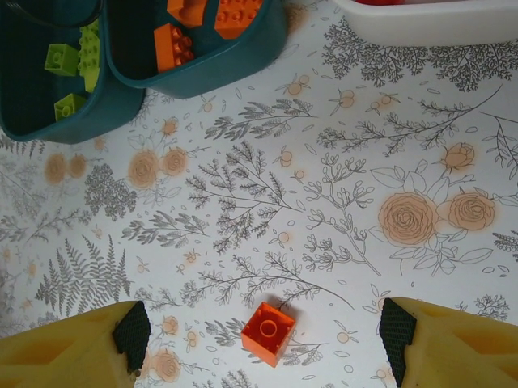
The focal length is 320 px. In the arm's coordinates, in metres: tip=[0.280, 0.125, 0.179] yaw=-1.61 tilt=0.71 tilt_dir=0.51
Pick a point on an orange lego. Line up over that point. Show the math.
Orange lego: at (265, 335)
Spot straight below the gripper: (351, 268)
Offset right in the image ≈ -0.063 m
Offset up in the image ≈ -0.050 m
Image right, in the arm's axes = (cos(yaw), sin(yaw)) = (cos(-1.61), sin(-1.61)) = (-0.039, -0.999)
Image up, in the arm's axes = (-sin(yaw), cos(yaw)) = (0.999, -0.039)
Move = offset right * image right + offset up * image up = -0.063 * (-0.039, -0.999) + (-0.050) * (0.999, -0.039) = (-0.047, 0.065) m
Target = tip + move = (0.280, 0.125) + (-0.047, 0.065) = (0.233, 0.190) m
Length of the move = sqrt((-0.047)^2 + 0.065^2) = 0.080 m
Already lined up (within 0.02 m)? 0.080 >= 0.02, so no
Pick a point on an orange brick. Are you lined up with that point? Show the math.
Orange brick: at (188, 11)
Spot straight below the gripper: (351, 268)
Offset right in the image ≈ -0.137 m
Offset up in the image ≈ 0.247 m
Image right, in the arm's axes = (cos(yaw), sin(yaw)) = (cos(-1.61), sin(-1.61)) = (-0.039, -0.999)
Image up, in the arm's axes = (-sin(yaw), cos(yaw)) = (0.999, -0.039)
Move = offset right * image right + offset up * image up = -0.137 * (-0.039, -0.999) + 0.247 * (0.999, -0.039) = (0.252, 0.127) m
Target = tip + move = (0.280, 0.125) + (0.252, 0.127) = (0.532, 0.252) m
Length of the move = sqrt(0.252^2 + 0.127^2) = 0.282 m
Lined up (within 0.02 m)? 0.282 >= 0.02, so no
